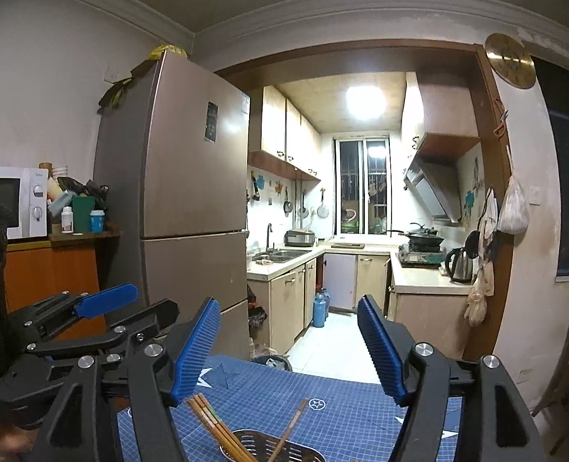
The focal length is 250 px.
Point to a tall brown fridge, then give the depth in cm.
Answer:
[190, 183], 87.8 cm

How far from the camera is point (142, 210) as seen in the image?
71.5 cm

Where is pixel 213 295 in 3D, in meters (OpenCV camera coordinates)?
(-0.299, 0.271, 1.007)

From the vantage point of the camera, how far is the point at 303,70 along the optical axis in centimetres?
131.2

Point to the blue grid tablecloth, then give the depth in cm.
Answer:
[350, 412], 46.6 cm

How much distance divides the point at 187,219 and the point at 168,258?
0.16 m

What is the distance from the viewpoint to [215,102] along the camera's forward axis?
0.95m

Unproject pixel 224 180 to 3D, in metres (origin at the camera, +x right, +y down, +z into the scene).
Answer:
(-0.257, -0.214, 1.047)

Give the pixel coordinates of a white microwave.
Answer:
[2,199]

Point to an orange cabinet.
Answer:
(51, 273)

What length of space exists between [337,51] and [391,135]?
2.27 metres

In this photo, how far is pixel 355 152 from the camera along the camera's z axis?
3.28m

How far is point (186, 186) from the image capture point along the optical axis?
863 millimetres

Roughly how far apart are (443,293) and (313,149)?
230.0 cm

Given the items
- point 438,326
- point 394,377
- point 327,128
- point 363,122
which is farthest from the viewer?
point 327,128

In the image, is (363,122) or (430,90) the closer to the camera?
(430,90)

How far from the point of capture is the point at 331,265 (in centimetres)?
291.3

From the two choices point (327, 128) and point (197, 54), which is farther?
point (327, 128)

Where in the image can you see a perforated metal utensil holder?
(284,461)

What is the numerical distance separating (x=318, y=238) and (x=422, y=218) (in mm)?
1415

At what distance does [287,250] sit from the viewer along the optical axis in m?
2.75

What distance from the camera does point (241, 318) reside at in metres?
1.18
